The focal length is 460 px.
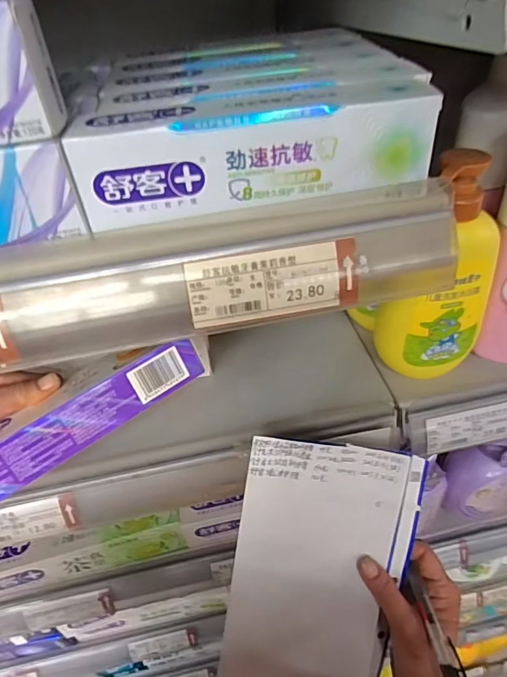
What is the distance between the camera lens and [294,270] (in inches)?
9.77

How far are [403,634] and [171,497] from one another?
21.3 cm

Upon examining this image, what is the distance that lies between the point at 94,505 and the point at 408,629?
0.267 m

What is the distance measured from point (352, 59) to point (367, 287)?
0.152m

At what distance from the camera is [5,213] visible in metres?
0.234

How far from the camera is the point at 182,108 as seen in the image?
0.787ft

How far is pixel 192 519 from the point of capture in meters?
0.493

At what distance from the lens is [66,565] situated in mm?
485

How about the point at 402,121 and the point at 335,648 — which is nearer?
the point at 402,121

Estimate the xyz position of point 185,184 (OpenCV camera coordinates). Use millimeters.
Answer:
(-35, -80, 239)

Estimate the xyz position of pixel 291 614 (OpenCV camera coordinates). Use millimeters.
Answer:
(33, 236, 394)

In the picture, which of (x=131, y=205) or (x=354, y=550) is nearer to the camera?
(x=131, y=205)

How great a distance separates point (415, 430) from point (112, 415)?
255 millimetres

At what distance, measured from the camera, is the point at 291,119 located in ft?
0.737

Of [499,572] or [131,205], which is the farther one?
[499,572]

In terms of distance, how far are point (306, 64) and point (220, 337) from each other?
266mm

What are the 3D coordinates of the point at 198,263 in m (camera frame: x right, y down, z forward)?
(-0.029, -0.040, 0.243)

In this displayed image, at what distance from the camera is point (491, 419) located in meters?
0.409

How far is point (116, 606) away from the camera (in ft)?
1.721

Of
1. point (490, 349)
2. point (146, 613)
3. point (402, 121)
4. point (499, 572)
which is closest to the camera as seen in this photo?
point (402, 121)

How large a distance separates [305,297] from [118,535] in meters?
0.366

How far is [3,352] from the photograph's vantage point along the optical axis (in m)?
0.240

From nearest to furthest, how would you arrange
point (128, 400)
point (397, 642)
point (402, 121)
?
point (402, 121) < point (128, 400) < point (397, 642)
